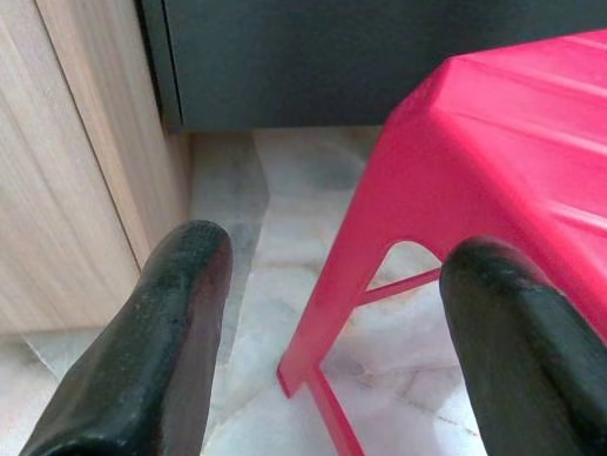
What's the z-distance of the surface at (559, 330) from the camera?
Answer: About 2.6 in.
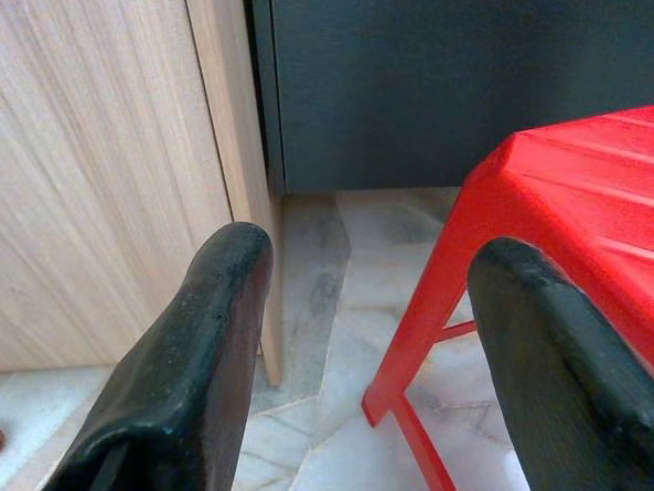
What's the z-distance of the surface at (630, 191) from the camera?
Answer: About 9.5 in.
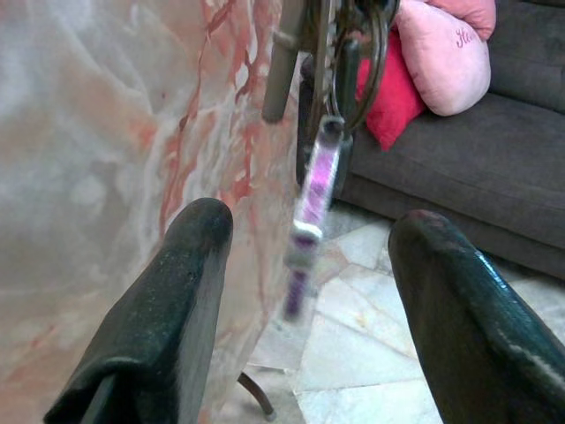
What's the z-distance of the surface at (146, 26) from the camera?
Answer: About 9.0 in.
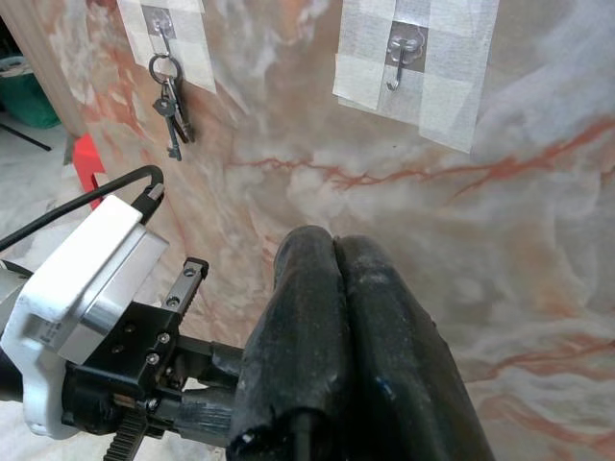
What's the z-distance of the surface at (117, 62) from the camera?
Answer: About 14.6 in.
